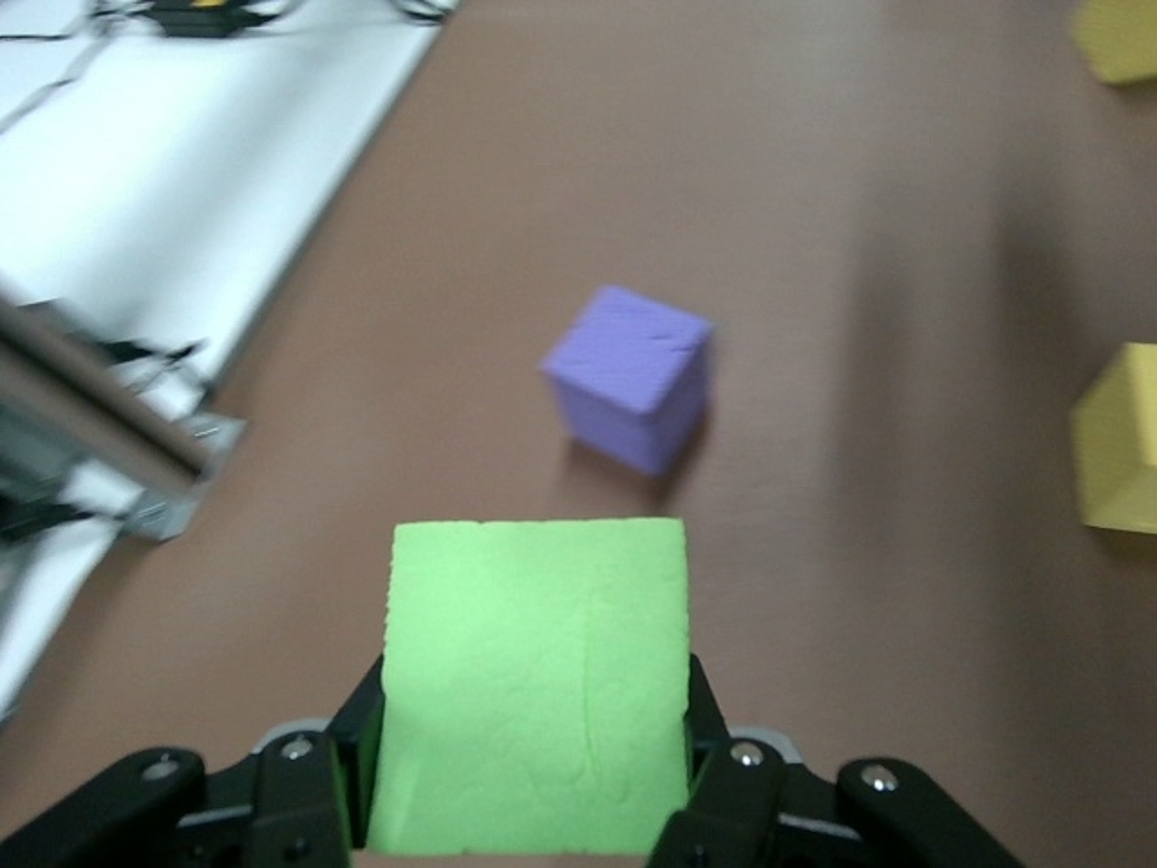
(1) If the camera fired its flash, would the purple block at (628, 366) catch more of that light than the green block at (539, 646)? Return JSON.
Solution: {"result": "no"}
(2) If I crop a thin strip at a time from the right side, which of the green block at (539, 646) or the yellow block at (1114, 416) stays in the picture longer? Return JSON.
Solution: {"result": "the green block"}
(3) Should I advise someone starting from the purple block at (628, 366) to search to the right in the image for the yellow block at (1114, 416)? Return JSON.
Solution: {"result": "yes"}
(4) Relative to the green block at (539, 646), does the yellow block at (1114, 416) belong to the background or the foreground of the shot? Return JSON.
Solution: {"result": "the background"}
